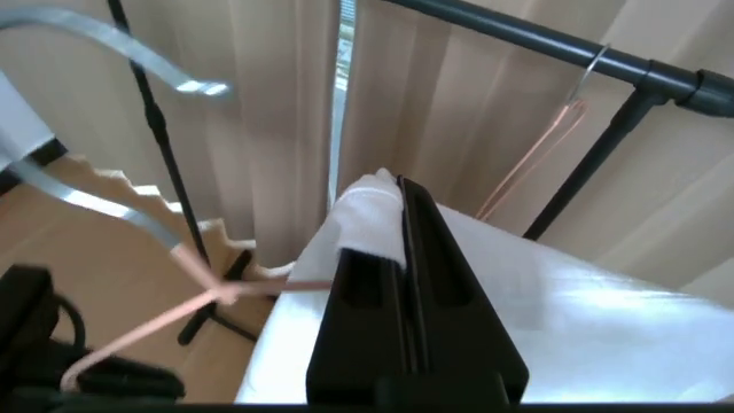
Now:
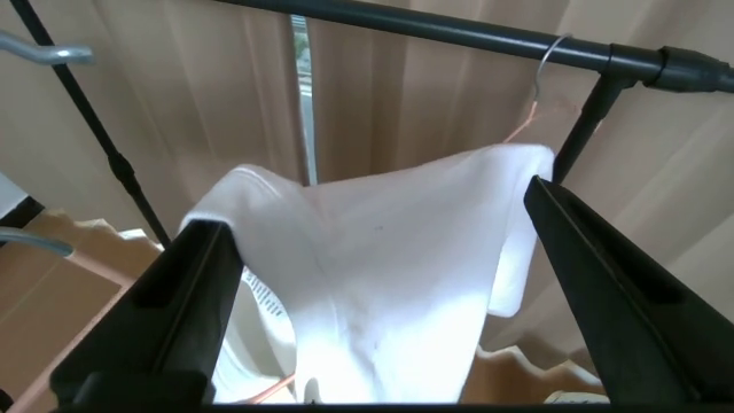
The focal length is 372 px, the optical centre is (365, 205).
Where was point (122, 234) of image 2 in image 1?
[136, 189]
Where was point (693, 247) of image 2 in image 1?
[695, 277]
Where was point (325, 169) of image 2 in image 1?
[348, 150]
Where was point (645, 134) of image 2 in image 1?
[666, 159]
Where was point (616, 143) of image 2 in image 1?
[636, 164]
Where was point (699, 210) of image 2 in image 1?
[706, 241]
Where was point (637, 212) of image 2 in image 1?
[645, 235]
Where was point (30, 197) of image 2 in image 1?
[56, 139]
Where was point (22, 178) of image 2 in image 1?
[52, 119]
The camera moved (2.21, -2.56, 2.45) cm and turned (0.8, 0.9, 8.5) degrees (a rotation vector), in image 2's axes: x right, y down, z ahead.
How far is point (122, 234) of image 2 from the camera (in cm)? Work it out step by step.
Match in image 1: (136, 189)
Lens distortion: small
Corrected for the turn = (136, 189) rotated by (-0.8, -0.9, -8.5) degrees = (128, 229)
Disparity in x = 128 - 122 = 6 px, too small to triangulate
Depth ≈ 141.3 cm
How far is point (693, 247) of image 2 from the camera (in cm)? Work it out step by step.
Match in image 1: (695, 277)
Lens distortion: small
Corrected for the turn = (695, 277) rotated by (-0.8, -0.9, -8.5) degrees = (693, 233)
Disparity in y = 233 - 247 = -14 px
Pixels from centre = 233 - 205 = 28 px
Depth = (focal length · move down - pixels from centre · move ahead) / disparity = (372 · (-2.56) - 28 · 2.45) / (-14) = (-952.32 - 68.6) / (-14) = -1020.92 / (-14) = 72.9 cm
